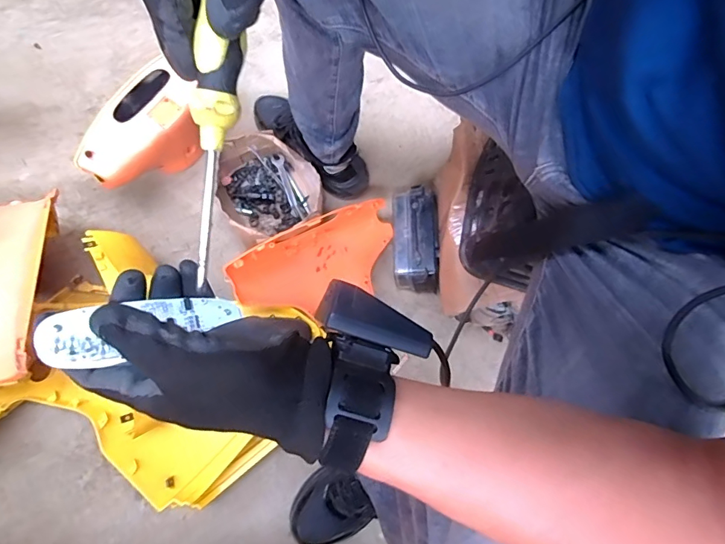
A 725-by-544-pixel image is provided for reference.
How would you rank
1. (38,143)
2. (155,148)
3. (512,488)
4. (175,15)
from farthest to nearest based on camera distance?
(38,143)
(155,148)
(512,488)
(175,15)

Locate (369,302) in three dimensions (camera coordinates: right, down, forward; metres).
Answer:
(0.003, 0.018, 0.265)

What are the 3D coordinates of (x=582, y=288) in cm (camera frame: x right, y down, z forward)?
(18.1, 1.3, 38.0)

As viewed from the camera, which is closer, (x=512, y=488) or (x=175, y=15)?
(x=175, y=15)

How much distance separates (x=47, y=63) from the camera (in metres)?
0.870

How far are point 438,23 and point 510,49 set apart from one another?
7.3 cm

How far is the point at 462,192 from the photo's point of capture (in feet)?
2.220

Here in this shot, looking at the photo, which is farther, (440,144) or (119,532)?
(440,144)

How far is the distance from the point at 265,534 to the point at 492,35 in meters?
0.741

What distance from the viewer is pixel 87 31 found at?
2.938ft

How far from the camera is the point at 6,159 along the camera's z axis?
2.674 feet

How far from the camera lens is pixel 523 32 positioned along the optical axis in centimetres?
39.7

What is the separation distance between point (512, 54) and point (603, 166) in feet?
0.447

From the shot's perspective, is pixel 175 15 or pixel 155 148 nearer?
pixel 175 15

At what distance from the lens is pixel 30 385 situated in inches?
26.30

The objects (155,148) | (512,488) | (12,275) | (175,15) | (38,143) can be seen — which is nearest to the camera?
(175,15)

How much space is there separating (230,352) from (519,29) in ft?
1.236

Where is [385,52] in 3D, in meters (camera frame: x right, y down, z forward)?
(0.024, -0.242, 0.475)

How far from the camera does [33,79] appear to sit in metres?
0.858

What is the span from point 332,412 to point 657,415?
0.226 meters

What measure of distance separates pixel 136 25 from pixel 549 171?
939mm

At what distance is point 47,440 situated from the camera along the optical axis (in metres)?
0.692

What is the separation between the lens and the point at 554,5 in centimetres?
39.1
